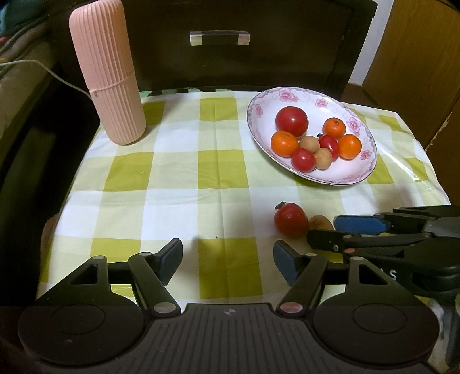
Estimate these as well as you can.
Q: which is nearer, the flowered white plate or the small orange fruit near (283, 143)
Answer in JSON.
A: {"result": "small orange fruit"}
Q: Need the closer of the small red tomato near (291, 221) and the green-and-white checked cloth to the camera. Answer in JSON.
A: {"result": "small red tomato"}
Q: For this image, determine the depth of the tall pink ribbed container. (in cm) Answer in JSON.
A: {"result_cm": 17.1}
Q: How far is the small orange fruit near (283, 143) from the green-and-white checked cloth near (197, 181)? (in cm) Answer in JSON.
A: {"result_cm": 10.6}
